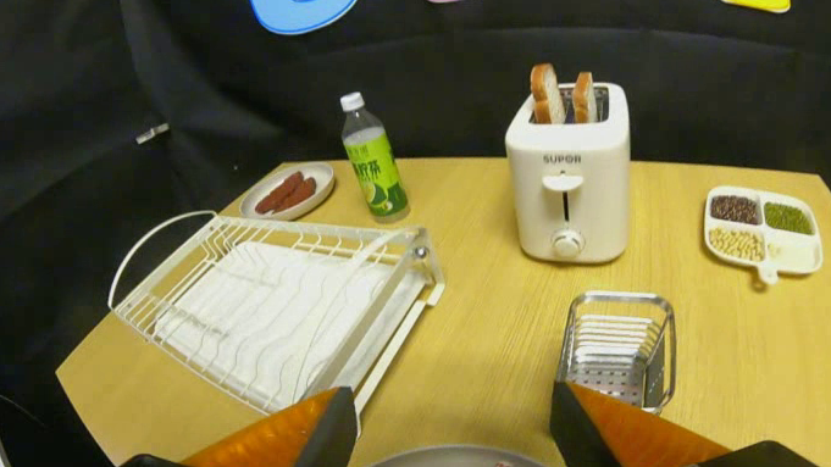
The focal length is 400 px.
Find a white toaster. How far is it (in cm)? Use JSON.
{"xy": [566, 155], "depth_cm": 34.7}
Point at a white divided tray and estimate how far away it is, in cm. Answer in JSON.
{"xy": [793, 250], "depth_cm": 32.8}
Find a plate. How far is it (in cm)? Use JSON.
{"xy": [316, 171], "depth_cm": 76.3}
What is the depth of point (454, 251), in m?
0.500
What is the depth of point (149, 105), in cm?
82.4
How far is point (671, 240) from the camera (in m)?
0.419
